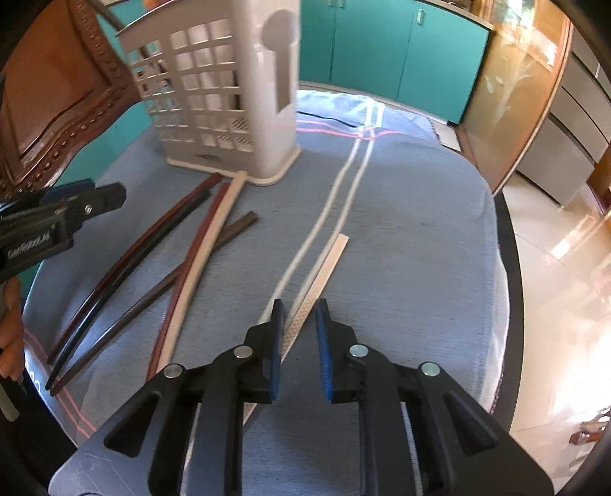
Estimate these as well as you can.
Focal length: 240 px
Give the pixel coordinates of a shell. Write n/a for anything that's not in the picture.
n/a

What's the depth of the point at (146, 86) in this frame, in cm? Round it. Number only.
12

How far off is the point at (403, 178) from whoever took this picture, in cm? Round it. Number only.
17

